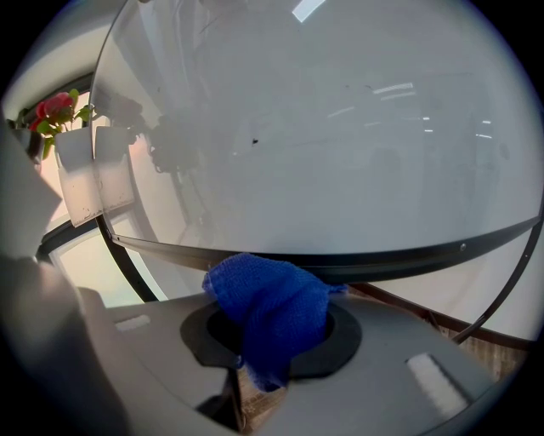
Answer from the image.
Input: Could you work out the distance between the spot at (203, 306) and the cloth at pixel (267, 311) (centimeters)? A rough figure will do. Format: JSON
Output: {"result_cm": 4}
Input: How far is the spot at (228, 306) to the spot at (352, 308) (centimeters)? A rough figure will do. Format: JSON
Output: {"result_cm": 7}
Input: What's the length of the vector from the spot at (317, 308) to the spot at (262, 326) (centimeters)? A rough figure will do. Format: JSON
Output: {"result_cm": 4}
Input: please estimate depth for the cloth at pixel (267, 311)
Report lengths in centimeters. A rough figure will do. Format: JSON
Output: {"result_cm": 7}
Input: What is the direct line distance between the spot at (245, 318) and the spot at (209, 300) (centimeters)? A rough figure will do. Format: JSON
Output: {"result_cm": 3}
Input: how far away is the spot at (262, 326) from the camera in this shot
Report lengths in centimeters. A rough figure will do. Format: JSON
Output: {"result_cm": 7}
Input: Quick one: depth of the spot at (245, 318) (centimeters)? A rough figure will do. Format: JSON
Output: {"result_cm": 7}
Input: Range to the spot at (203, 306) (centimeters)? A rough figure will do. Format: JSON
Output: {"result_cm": 6}
